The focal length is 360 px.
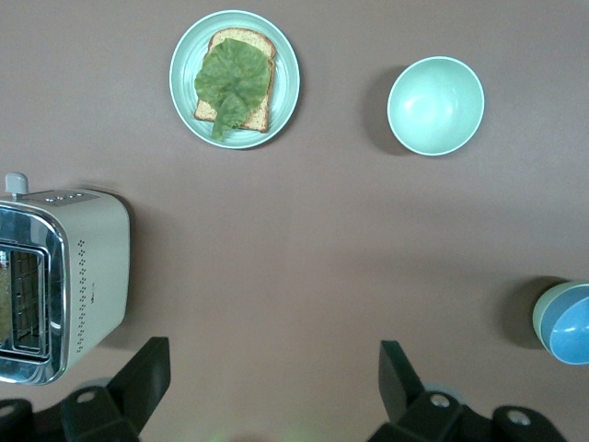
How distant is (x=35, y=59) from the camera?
570mm

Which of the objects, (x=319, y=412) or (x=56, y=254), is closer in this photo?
(x=56, y=254)

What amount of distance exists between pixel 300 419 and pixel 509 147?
0.603 metres

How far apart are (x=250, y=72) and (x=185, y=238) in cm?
29.3

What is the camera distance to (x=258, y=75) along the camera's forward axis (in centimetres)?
52.8

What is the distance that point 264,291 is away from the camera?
2.061 feet

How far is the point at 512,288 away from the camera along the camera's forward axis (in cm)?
60.4

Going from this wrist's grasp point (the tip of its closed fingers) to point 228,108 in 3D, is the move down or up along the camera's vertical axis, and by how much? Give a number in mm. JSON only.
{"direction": "up", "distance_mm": 237}

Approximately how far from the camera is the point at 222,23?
532mm

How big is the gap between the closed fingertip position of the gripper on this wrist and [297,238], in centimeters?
44.3

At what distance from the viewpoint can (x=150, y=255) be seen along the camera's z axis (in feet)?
2.056

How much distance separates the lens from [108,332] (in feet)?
1.906

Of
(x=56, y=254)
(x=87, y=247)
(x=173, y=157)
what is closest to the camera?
(x=56, y=254)

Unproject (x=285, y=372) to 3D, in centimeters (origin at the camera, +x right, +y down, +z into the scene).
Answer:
(-2.2, 27.3, 65.8)

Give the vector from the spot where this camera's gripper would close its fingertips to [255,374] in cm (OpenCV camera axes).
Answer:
(-6.8, 21.6, 49.8)

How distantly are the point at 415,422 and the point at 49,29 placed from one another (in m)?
0.726

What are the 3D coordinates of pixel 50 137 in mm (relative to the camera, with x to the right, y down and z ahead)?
(-415, -147, 594)

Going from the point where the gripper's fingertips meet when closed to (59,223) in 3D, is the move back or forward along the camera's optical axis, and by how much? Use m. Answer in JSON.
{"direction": "forward", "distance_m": 0.280}

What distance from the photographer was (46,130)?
59.1 centimetres

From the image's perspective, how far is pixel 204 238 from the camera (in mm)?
615

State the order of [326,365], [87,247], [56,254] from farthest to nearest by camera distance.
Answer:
[326,365] > [87,247] > [56,254]

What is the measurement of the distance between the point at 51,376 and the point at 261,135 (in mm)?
452

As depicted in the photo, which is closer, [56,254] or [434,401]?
[434,401]

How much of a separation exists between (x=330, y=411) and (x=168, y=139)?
0.569m

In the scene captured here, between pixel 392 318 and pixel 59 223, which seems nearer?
pixel 59 223

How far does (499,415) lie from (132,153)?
0.620 m

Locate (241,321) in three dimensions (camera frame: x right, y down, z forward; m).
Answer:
(-0.101, 0.174, 0.642)
